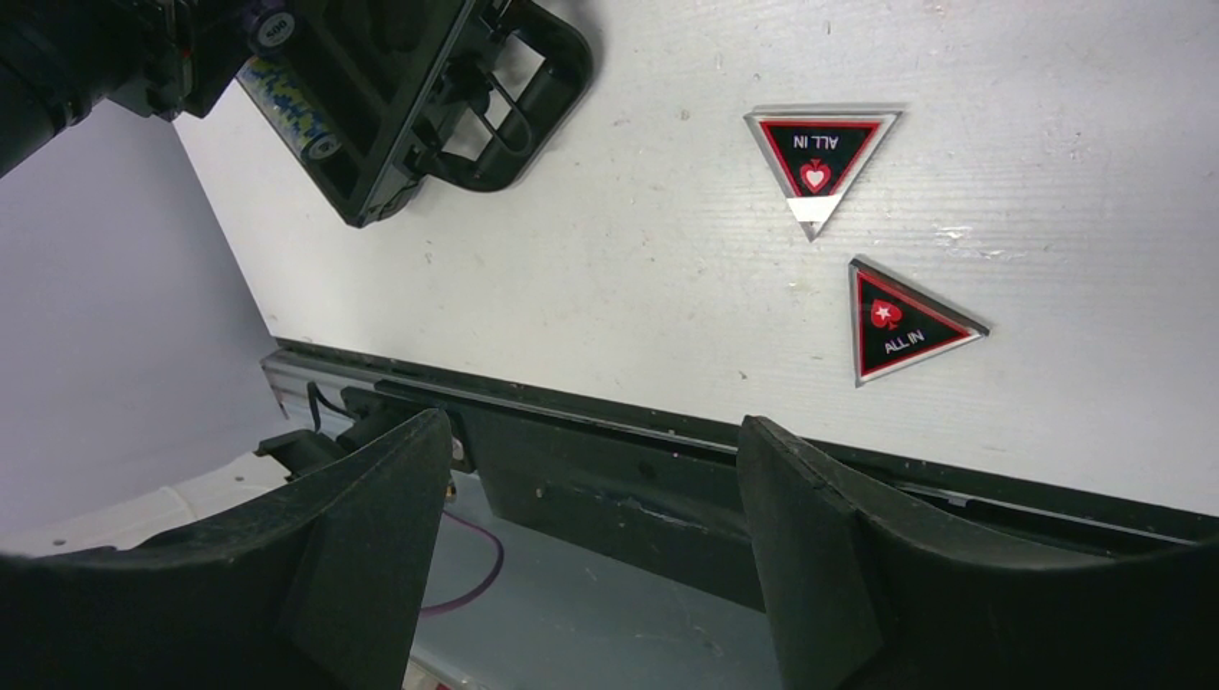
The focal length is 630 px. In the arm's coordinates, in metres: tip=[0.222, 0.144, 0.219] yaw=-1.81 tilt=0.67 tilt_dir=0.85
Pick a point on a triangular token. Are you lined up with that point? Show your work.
Triangular token: at (818, 143)
Spot straight below the gripper: (851, 186)
Offset right in the picture ≈ -0.020 m
Offset up in the picture ≈ 0.017 m
Picture right, in the arm's axes = (cos(yaw), sin(yaw)) = (cos(-1.81), sin(-1.81)) = (-0.237, -0.972)
Picture up, in the arm's axes = (-sin(yaw), cos(yaw)) = (0.972, -0.237)
Move = offset right * picture right + offset up * picture up = -0.020 * (-0.237, -0.972) + 0.017 * (0.972, -0.237) = (0.021, 0.015) m
Goal = tip + move = (0.222, 0.144) + (0.021, 0.015) = (0.243, 0.159) m
Distance to move = sqrt(0.021^2 + 0.015^2) = 0.026 m
Lined up (within 0.02 m)? 0.026 >= 0.02, so no
